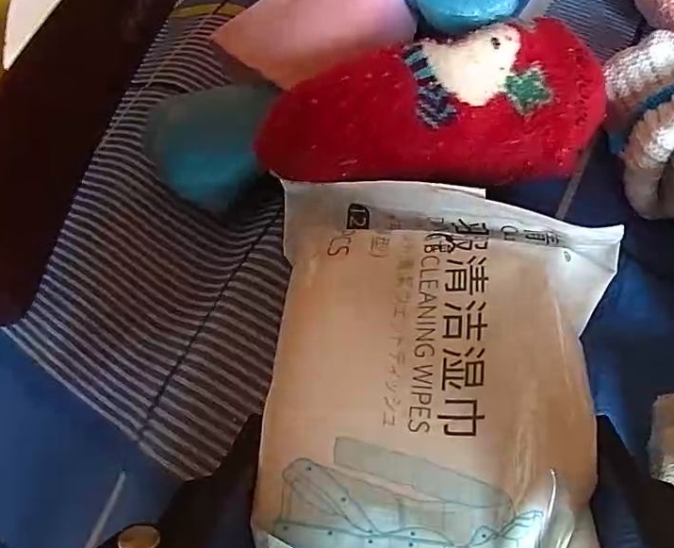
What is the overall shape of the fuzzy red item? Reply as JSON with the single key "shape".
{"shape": "elongated with rounded ends"}

Do you think the red knitted toy at (x=440, y=111) or the spot at pixel (x=379, y=45) is closer to the camera? Answer in JSON.
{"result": "red knitted toy at (x=440, y=111)"}

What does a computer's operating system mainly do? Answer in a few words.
Manages hardware and runs programs

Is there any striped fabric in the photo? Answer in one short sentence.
Yes, there is striped fabric.

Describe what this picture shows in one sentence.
A pack of cleaning wipes is in the foreground, with a fuzzy red item and other colorful objects behind it on blue and striped fabric.

